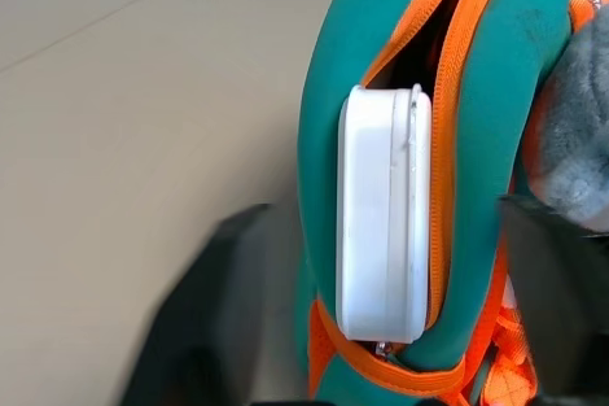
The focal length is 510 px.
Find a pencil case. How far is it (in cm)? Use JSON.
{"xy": [382, 210], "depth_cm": 16.2}
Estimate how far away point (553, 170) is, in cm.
15.4
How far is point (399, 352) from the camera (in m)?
0.21
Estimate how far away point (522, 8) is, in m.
0.17
